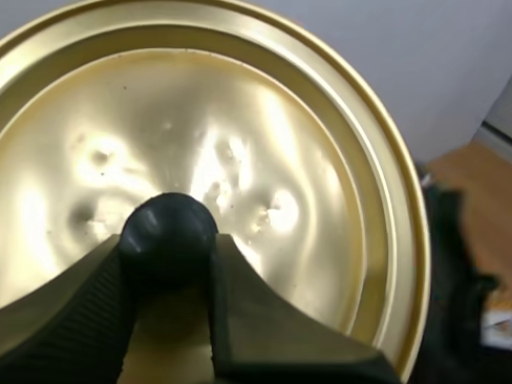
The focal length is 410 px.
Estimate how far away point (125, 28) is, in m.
0.144
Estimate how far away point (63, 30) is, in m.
0.141
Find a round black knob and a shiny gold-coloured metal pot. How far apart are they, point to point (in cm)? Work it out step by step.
Round black knob: pixel (167, 242), depth ~ 11.0 cm
Shiny gold-coloured metal pot: pixel (122, 99), depth ~ 14.5 cm
Gap in the image plane ~ 4.8 cm
Depth gap = 14.5 - 11.0 = 3.5 cm
Straight-line distance = sqrt(gap in the image plane**2 + depth gap**2) = sqrt(4.8**2 + 3.5**2) = 5.9 cm
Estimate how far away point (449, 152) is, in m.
0.712
